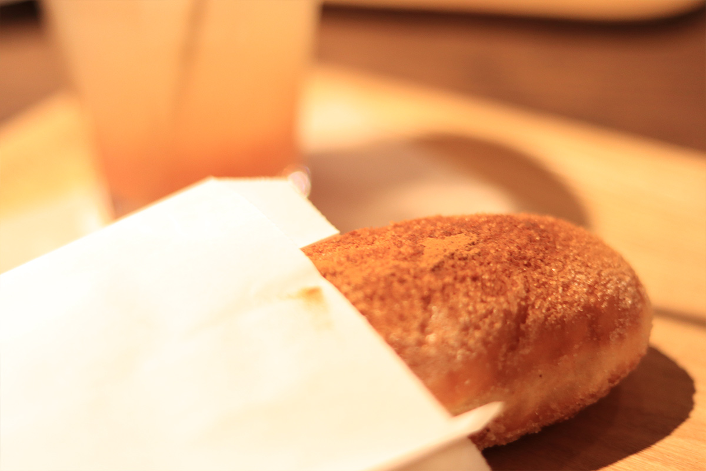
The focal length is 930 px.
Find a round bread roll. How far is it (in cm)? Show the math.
Position in the image: (495, 310)
Opposite edges: (306, 254), (642, 352)
Apparent size = √((642 - 306)² + (352 - 254)²) = 350 px
True size ≈ 8.0 cm
Depth = focal length · true size / apparent size = 930 · 8.0 / 350 = 21.3 cm
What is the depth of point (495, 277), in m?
0.21
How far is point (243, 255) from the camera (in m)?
0.21
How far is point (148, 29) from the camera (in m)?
0.28
